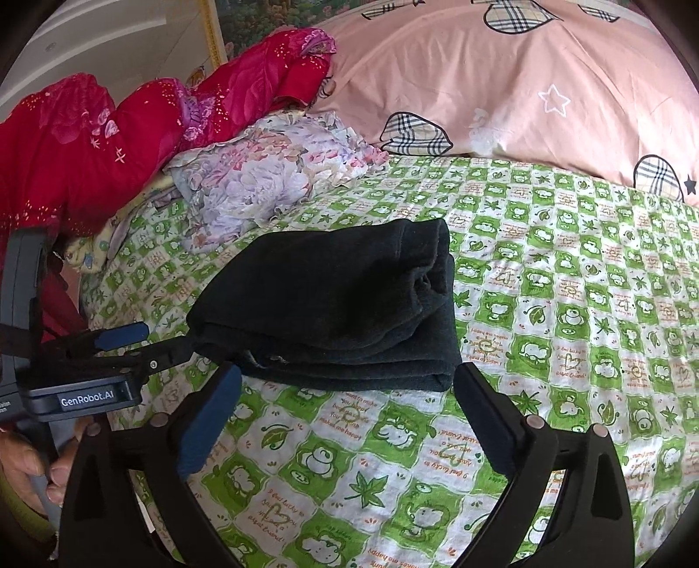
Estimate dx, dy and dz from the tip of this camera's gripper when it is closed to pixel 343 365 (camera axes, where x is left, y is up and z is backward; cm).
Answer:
(0.3, -2.0, -6.1)

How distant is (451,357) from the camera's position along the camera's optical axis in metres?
0.160

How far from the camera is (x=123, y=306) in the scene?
36.2cm

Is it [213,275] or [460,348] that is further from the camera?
[213,275]

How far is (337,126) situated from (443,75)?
1.017 ft

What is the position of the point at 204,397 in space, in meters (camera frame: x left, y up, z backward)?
(0.049, -0.038, -0.079)

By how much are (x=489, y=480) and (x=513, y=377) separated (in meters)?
0.082

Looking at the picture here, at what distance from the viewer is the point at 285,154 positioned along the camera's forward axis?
50.3 centimetres

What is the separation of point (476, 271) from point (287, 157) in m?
0.433

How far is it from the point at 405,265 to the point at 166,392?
26.2cm

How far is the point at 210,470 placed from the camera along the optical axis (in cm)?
15.2

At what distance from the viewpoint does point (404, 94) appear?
44.4 centimetres

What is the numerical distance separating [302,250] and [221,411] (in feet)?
0.597

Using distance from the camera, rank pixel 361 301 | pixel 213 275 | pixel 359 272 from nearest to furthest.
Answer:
1. pixel 361 301
2. pixel 359 272
3. pixel 213 275

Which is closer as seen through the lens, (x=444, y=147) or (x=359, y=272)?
(x=359, y=272)

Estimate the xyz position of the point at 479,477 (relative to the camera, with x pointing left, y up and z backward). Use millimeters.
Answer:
(-84, -119, -122)

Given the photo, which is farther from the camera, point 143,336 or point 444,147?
point 444,147

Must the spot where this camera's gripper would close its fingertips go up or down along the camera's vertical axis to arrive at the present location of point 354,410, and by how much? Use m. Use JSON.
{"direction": "down", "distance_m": 0.054}

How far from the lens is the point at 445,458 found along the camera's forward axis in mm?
139

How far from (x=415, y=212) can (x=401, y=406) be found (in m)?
0.288

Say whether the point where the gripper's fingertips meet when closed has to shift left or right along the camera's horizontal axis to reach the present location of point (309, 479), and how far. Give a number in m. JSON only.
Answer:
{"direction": "left", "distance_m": 0.025}

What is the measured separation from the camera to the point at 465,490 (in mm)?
118

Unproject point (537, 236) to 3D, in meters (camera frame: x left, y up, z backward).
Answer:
(-0.251, 0.068, -0.284)

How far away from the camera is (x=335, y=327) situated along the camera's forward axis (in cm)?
18.4

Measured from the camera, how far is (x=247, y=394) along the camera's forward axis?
210 millimetres

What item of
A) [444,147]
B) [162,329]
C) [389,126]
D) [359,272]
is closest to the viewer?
[359,272]

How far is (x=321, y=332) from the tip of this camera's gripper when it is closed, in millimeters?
58
